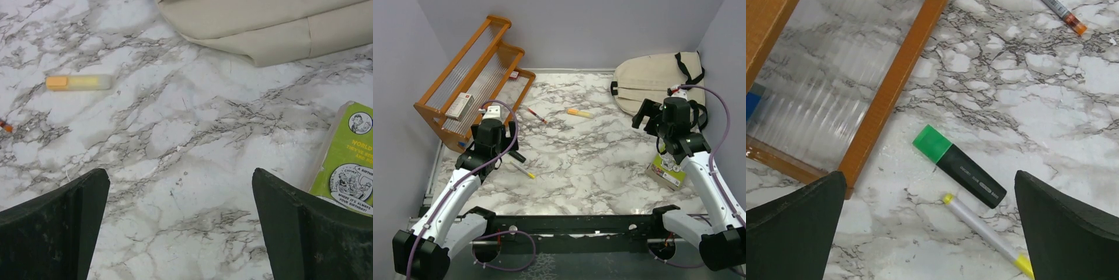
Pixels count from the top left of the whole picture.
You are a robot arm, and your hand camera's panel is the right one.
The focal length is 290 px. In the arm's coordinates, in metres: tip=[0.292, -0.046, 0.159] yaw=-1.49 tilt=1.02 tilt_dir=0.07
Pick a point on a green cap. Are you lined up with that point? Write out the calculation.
Green cap: pixel (931, 143)
Spot straight below the gripper: (932, 180)
Error right in the image ≈ -0.001 m
Error up in the image ≈ 0.035 m
Image right, in the arm's axes = (cos(yaw), sin(yaw)) = (cos(-1.49), sin(-1.49)) = (0.081, -0.997)
Image up, in the arm's axes = (-sin(yaw), cos(yaw)) = (0.997, 0.081)
Move = error right · image right + error up · image up = -0.001 · (0.081, -0.997) + 0.035 · (0.997, 0.081) = (0.035, 0.004) m
Goal = tip + move = (0.292, -0.046) + (0.035, 0.004) = (0.327, -0.042) m
Length of the move = √(0.035² + 0.004²) = 0.035 m
Lined up (within 0.02 m)? 0.035 ≥ 0.02, so no
